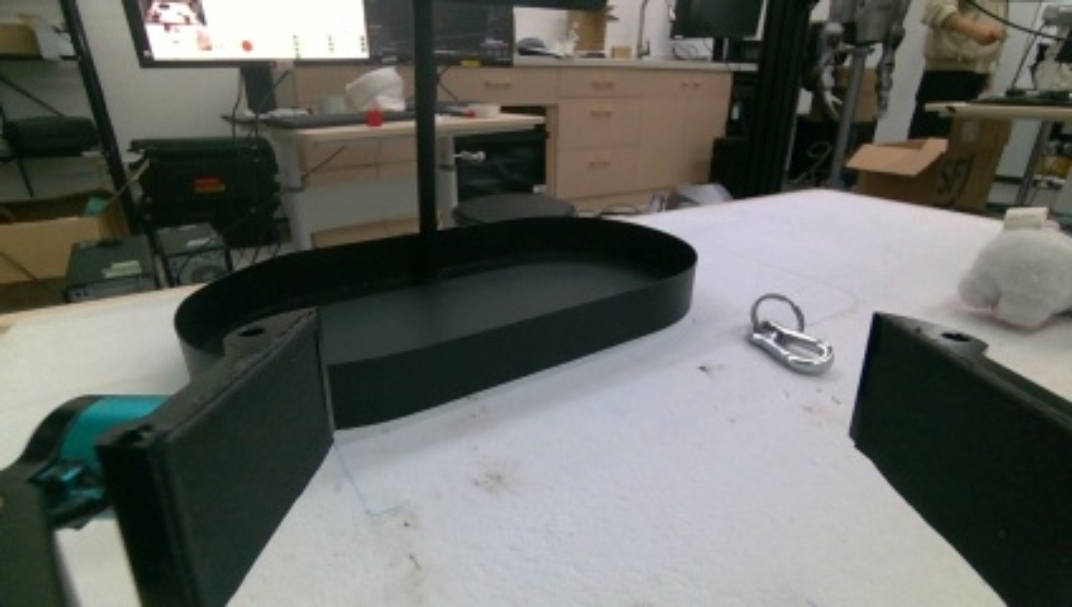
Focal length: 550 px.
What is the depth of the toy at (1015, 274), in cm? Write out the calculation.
Physical size ≈ 5.4 cm
Endpoints: (1015, 231), (1015, 324)
Apparent size = 324 - 231 = 93 px
Distance from the camera = focal length · physical size / apparent size = 550 · 5.4 / 93 = 31.9 cm
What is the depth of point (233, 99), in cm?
264.7
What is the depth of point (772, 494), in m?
0.189
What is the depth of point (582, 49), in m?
3.026
